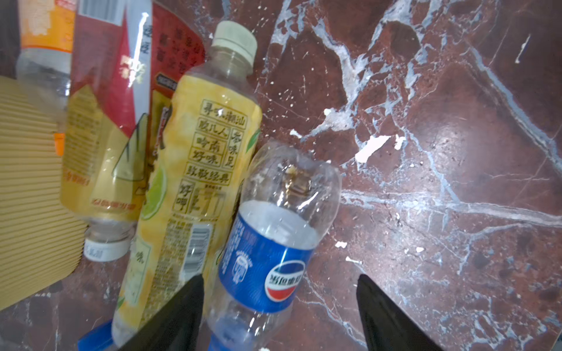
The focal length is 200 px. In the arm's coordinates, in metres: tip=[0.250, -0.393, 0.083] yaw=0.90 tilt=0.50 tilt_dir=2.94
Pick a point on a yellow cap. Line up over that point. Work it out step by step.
Yellow cap: at (233, 37)
Going straight down, the gripper lands at: (285, 271)
Error right in the image ≈ -0.038 m
Error up in the image ≈ 0.135 m
Image right, in the arm's axes = (cos(yaw), sin(yaw)) = (cos(0.90), sin(0.90)) = (0.622, 0.783)
Image up, in the arm's axes = (-sin(yaw), cos(yaw)) = (-0.783, 0.622)
Move = error right × image right + error up × image up = -0.038 × (0.622, 0.783) + 0.135 × (-0.783, 0.622) = (-0.129, 0.054) m
Goal = tip + move = (0.250, -0.393) + (-0.129, 0.054) = (0.121, -0.339) m
Distance to move = √((-0.129)² + 0.054²) = 0.140 m
Lined up already (within 0.02 m)? 0.140 ≥ 0.02, so no
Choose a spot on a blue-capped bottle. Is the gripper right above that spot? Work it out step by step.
Blue-capped bottle: at (289, 200)
Going straight down, the gripper lands at: (285, 271)
Error right in the image ≈ 0.002 m
Error up in the image ≈ 0.037 m
Image right, in the arm's axes = (cos(yaw), sin(yaw)) = (cos(0.90), sin(0.90)) = (0.622, 0.783)
Image up, in the arm's axes = (-sin(yaw), cos(yaw)) = (-0.783, 0.622)
Move = error right × image right + error up × image up = 0.002 × (0.622, 0.783) + 0.037 × (-0.783, 0.622) = (-0.028, 0.025) m
Goal = tip + move = (0.250, -0.393) + (-0.028, 0.025) = (0.222, -0.368) m
Distance to move = √((-0.028)² + 0.025²) = 0.038 m
Lined up (within 0.02 m)? 0.038 ≥ 0.02, so no
